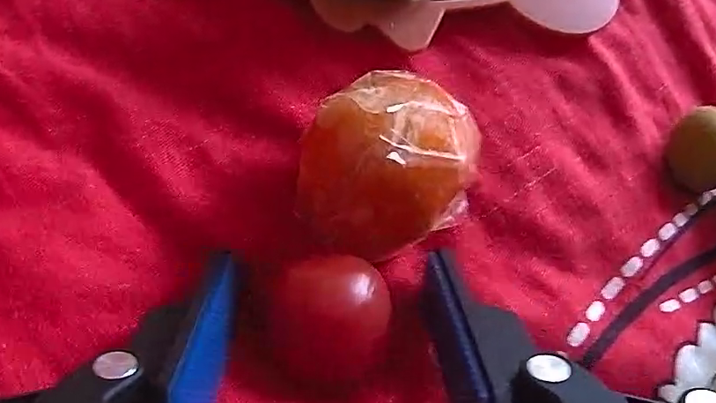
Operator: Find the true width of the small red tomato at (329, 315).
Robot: 2.7 cm
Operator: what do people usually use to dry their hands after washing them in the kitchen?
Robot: a towel
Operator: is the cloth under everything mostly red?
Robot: yes, it's mostly red
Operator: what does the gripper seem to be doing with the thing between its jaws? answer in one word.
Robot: grasping
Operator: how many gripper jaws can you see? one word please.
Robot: two
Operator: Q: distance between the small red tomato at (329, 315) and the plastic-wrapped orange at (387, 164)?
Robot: 3.2 cm
